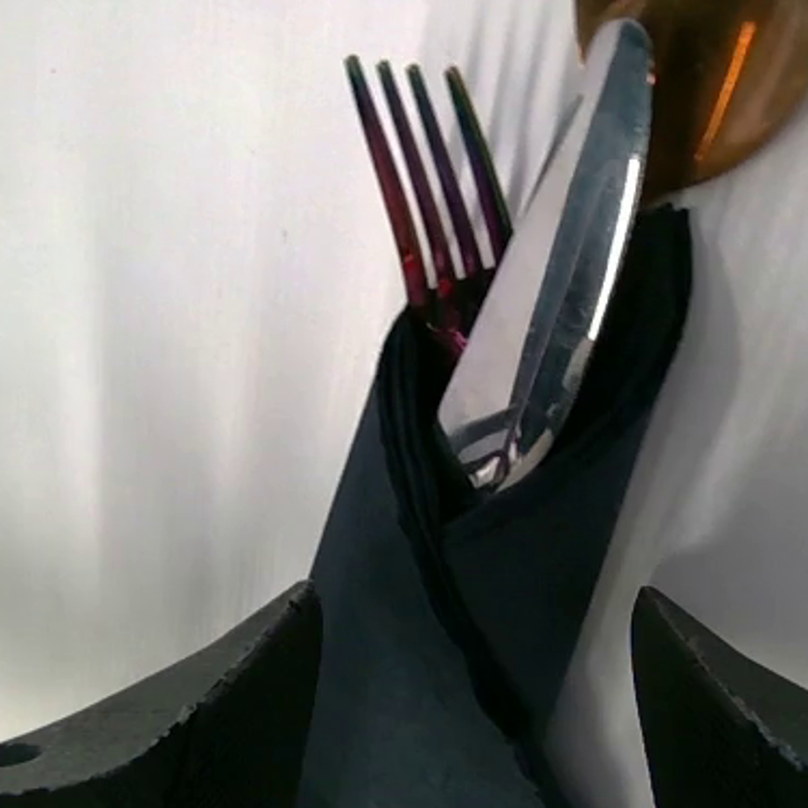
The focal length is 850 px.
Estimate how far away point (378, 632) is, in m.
0.168
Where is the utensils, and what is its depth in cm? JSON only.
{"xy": [552, 268], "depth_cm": 12.3}
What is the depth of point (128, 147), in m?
0.194
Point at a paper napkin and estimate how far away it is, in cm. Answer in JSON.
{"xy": [444, 742], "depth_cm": 16.9}
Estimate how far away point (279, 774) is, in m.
0.116
